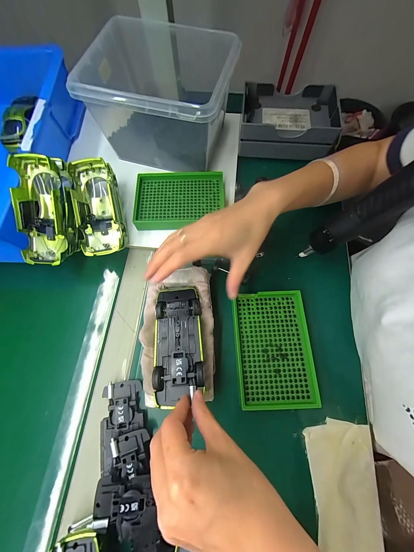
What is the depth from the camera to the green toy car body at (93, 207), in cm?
30.3
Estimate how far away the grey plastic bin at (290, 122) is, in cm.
36.6
